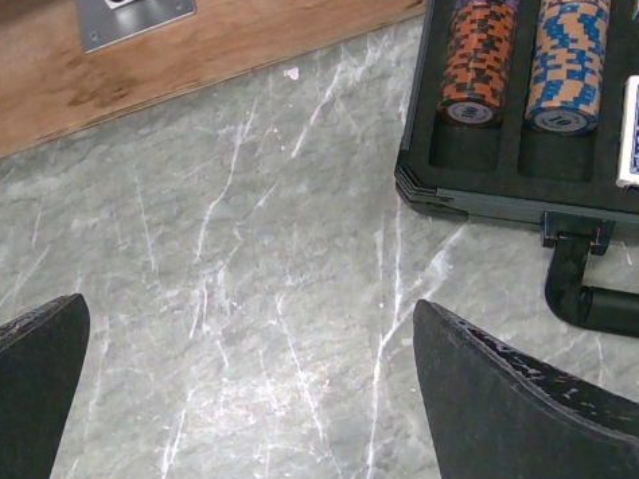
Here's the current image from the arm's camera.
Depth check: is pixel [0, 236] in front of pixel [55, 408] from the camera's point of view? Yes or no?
No.
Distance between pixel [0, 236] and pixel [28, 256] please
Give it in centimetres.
Approximately 3.4 cm.
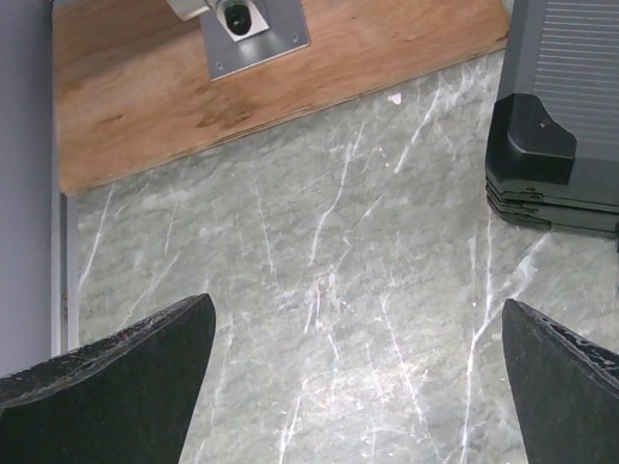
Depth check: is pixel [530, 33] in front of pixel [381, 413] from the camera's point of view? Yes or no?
Yes.
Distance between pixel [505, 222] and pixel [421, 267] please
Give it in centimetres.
Approximately 7.3 cm.
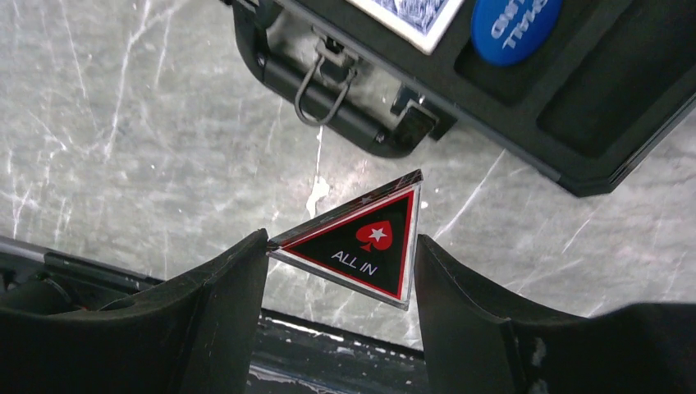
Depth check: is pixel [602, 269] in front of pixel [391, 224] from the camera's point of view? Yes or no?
No.
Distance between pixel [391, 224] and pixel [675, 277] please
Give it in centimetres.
Approximately 23.9 cm.
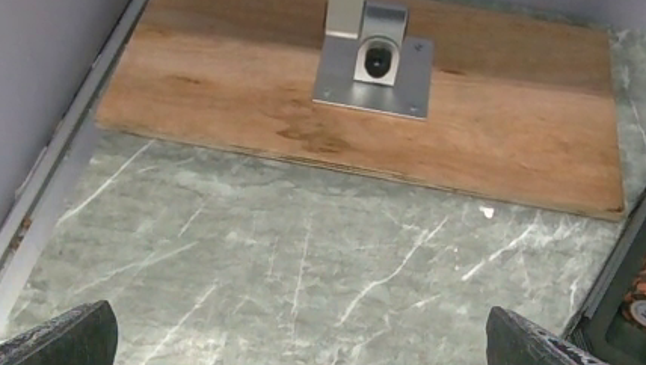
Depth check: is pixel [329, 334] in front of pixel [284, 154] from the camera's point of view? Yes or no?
Yes.
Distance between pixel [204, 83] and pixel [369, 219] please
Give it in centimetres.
Approximately 18.8 cm.
